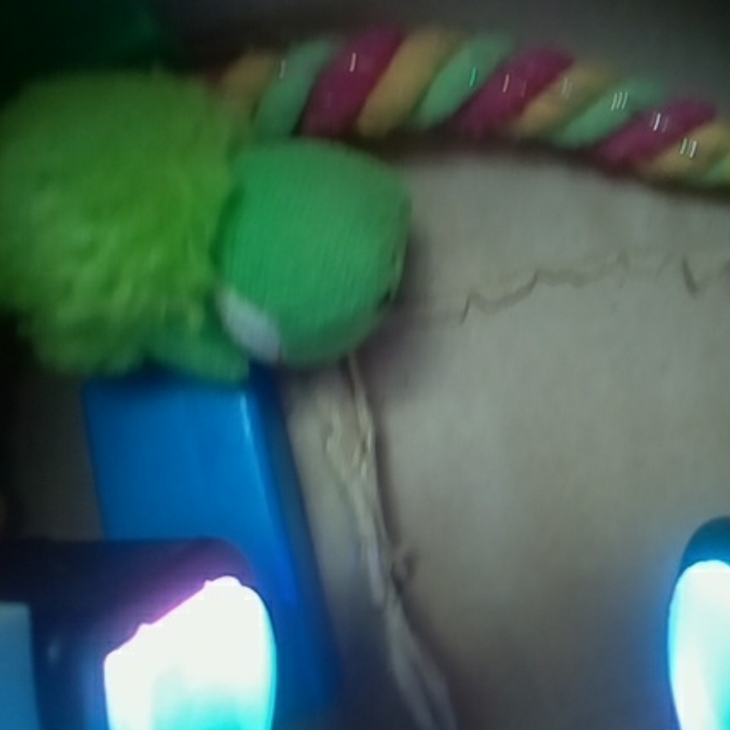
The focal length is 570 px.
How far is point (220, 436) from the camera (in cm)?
9.6
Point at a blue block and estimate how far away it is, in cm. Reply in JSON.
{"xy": [191, 456], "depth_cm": 9.5}
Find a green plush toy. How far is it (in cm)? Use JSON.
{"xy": [141, 233], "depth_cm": 7.1}
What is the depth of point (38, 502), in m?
0.111
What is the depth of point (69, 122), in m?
0.071
